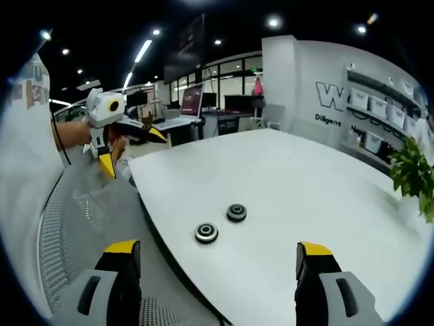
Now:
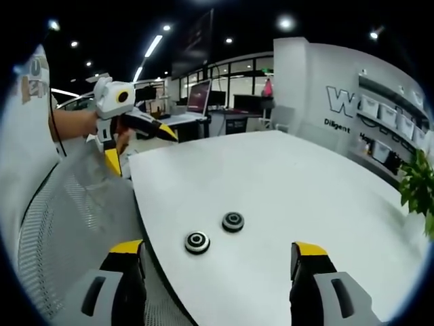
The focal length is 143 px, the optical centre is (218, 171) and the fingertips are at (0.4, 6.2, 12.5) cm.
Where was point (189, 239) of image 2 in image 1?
[199, 230]
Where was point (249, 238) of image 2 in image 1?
[253, 227]
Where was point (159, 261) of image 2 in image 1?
[172, 252]
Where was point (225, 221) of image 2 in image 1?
[229, 212]
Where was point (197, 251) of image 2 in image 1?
[207, 241]
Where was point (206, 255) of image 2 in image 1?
[215, 244]
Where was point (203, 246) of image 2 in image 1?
[212, 235]
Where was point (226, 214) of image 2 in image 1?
[229, 206]
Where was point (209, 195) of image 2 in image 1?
[211, 191]
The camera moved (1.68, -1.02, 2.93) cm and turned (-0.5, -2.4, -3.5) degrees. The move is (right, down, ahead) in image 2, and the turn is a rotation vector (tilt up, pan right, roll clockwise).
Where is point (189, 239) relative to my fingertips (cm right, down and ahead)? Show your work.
In image 1: (199, 230)
Lens distortion: small
Corrected for the turn = (199, 230) rotated by (0.5, 2.4, 3.5) degrees = (202, 227)
Parallax in x = 202 − 189 = 13 px
Pixels from centre = 202 − 218 = -16 px
Depth = (focal length × move right − pixels from centre × move ahead) ÷ parallax = (143 × 1.68 − (-16) × 2.93) ÷ 13 = (240.24 − (-46.88)) ÷ 13 = 287.12 ÷ 13 = 22.1 cm
Right of the camera ≈ -5.0 cm
Down from the camera ≈ 11.5 cm
From the fingertips = (right, down, depth) − fingertips = (-5.0, 11.5, 22.1) − (0.4, 6.2, 12.5) = (-5.4, 5.3, 9.6) cm
Between the fingers? no
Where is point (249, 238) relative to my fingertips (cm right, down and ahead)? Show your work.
In image 1: (253, 227)
Lens distortion: too large to triangulate
Depth ≈ 24.5 cm
Right of the camera ≈ 5.7 cm
Down from the camera ≈ 12.6 cm
From the fingertips = (right, down, depth) − fingertips = (5.7, 12.6, 24.5) − (0.4, 6.2, 12.5) = (5.3, 6.4, 12.0) cm
Between the fingers? no
